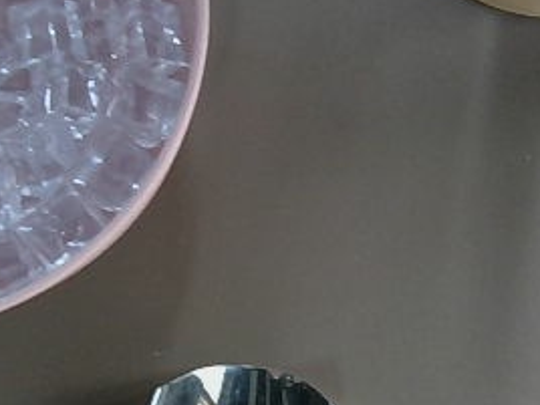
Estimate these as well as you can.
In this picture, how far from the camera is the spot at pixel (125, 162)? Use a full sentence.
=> The range from the camera to the spot at pixel (125, 162) is 32.2 cm.
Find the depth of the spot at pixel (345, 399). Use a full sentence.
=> The camera sees the spot at pixel (345, 399) at a depth of 37.1 cm.
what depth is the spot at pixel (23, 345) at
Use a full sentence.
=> The image puts the spot at pixel (23, 345) at a depth of 37.9 cm.
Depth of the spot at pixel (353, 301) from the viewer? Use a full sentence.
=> From the lens, the spot at pixel (353, 301) is about 37.9 cm away.
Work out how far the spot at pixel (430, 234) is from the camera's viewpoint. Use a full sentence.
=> The image puts the spot at pixel (430, 234) at a depth of 38.3 cm.
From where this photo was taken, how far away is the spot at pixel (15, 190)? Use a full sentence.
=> The distance from the camera to the spot at pixel (15, 190) comes out to 33.2 cm.
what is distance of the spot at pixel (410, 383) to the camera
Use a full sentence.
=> The spot at pixel (410, 383) lies at roughly 37.2 cm from the camera.
